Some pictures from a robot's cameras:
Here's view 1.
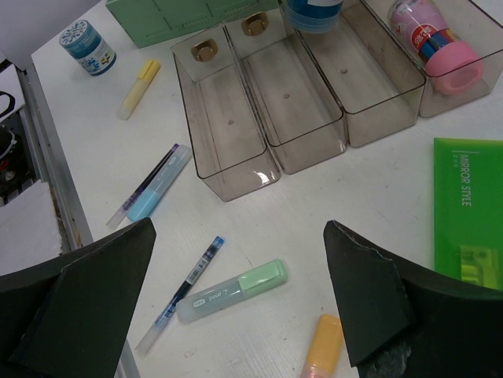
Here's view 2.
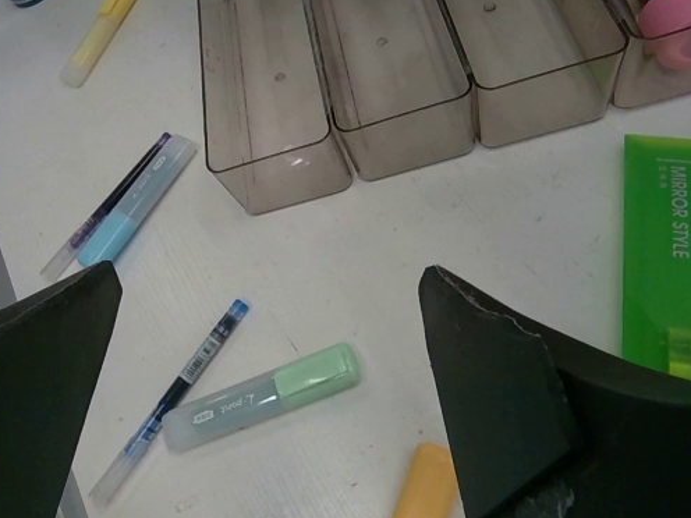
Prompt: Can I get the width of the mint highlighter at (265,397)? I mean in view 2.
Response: 2.4 cm.

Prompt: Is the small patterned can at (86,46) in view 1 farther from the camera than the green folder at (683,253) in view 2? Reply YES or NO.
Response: YES.

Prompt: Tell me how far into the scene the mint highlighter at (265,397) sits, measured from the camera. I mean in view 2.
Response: 30.0 cm.

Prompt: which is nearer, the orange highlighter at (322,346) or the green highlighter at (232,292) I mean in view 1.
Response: The orange highlighter.

